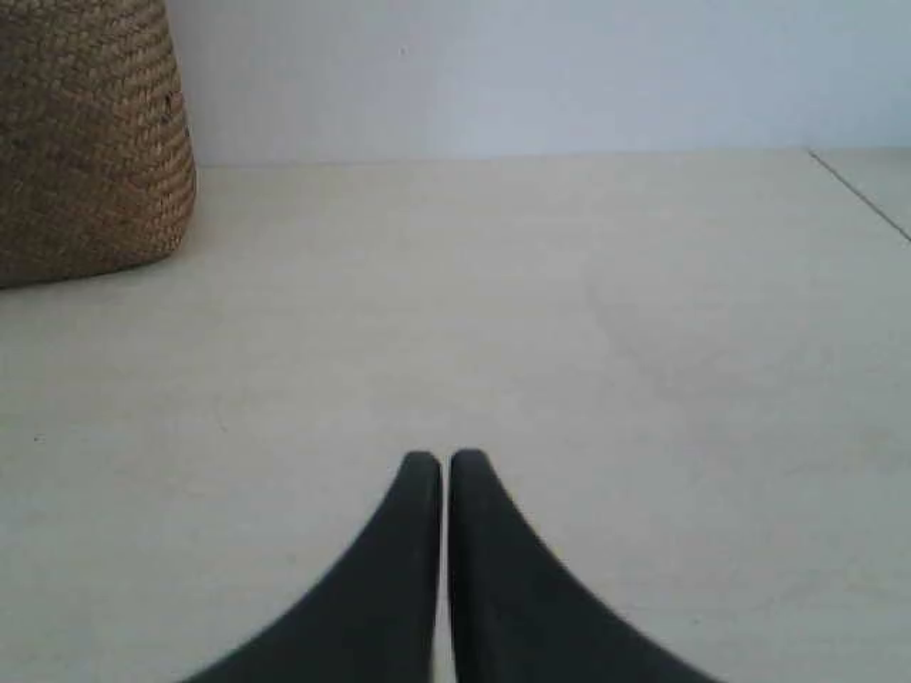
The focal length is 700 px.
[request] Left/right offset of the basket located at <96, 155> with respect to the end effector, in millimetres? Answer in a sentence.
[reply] The left/right displacement of the basket located at <96, 155> relative to the tool tip is 220mm to the left.
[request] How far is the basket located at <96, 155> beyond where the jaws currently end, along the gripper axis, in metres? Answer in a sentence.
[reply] For the fingertips to be even with the basket located at <96, 155>, the arm must advance 0.353m.
